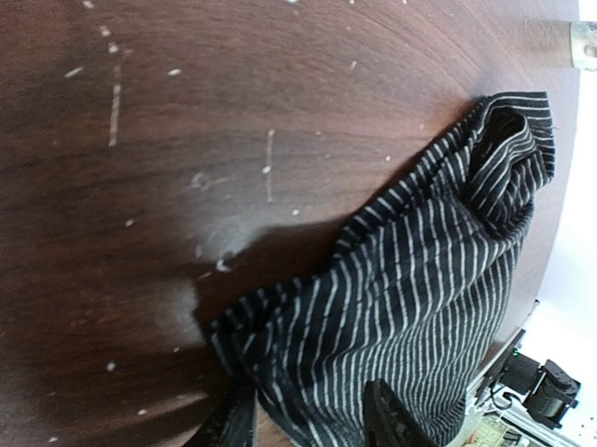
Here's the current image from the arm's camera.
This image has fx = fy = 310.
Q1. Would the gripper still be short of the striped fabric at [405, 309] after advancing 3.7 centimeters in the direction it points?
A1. no

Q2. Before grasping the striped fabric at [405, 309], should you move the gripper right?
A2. yes

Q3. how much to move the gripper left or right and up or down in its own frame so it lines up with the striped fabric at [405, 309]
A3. 3.2 centimeters to the right, 2.1 centimeters up

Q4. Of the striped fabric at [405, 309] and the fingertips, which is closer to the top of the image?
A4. the striped fabric at [405, 309]

